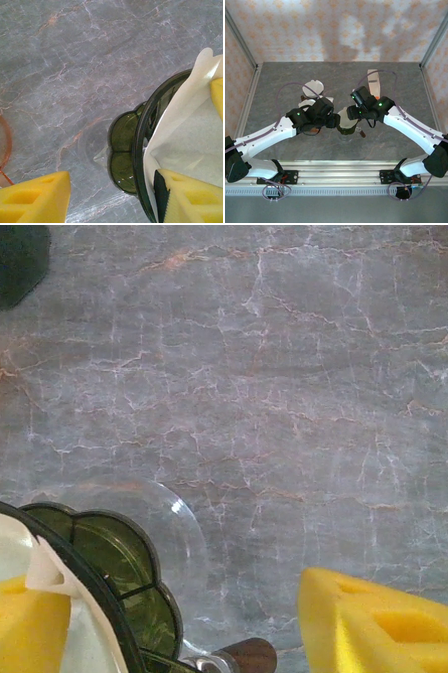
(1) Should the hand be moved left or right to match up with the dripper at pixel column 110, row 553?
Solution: left
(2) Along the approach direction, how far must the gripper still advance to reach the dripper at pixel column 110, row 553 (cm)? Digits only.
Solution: 5.4
